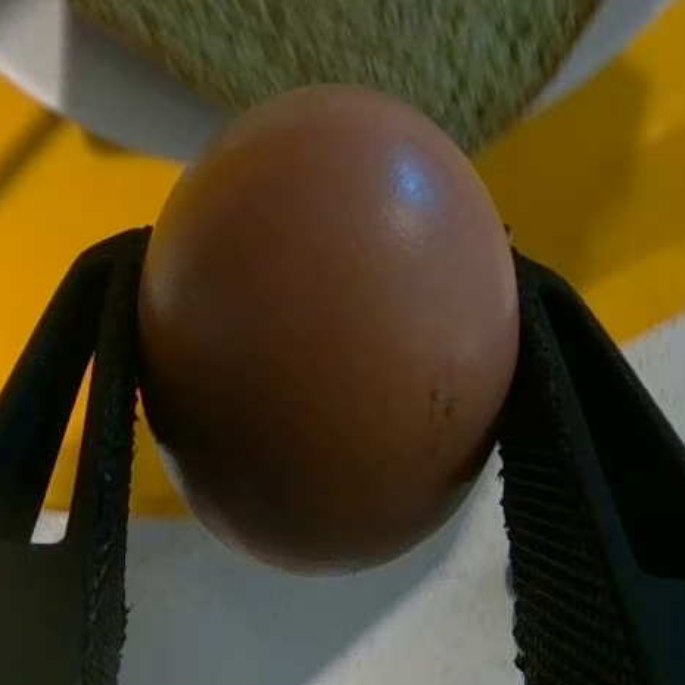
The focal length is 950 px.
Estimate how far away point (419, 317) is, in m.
0.089
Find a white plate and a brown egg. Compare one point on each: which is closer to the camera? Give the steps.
White plate: pixel (49, 47), depth ≈ 20.2 cm
Brown egg: pixel (330, 279), depth ≈ 8.8 cm
Depths: 8.8 < 20.2
Answer: brown egg
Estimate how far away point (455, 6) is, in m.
0.197
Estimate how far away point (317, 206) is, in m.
0.090
